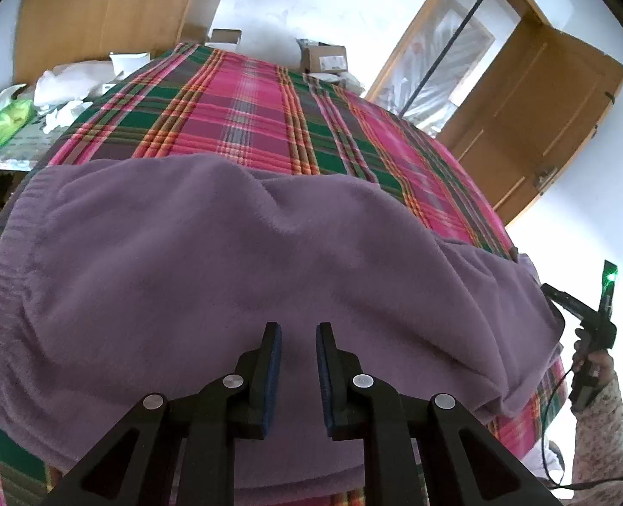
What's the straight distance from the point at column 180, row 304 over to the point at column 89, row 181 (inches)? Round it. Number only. 3
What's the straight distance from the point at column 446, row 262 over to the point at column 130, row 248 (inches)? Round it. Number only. 7
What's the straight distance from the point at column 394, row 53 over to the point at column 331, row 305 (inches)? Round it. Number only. 62
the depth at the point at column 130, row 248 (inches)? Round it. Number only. 4
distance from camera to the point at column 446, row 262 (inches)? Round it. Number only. 6
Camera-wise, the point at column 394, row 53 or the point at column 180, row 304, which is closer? point at column 180, row 304
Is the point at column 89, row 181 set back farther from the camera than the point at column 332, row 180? no
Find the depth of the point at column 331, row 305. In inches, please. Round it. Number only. 6
